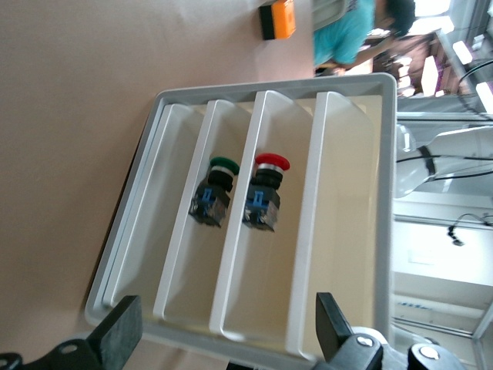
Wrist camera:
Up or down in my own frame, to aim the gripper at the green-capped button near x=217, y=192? You'd move up.
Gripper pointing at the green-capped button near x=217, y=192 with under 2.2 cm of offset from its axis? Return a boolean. False
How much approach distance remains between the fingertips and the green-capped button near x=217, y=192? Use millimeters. The green-capped button near x=217, y=192: 173 mm.
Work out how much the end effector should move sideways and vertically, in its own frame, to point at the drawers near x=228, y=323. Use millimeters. Move 8 mm to the left and 68 mm down.
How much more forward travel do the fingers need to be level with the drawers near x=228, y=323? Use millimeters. 98 mm in the pointing direction.
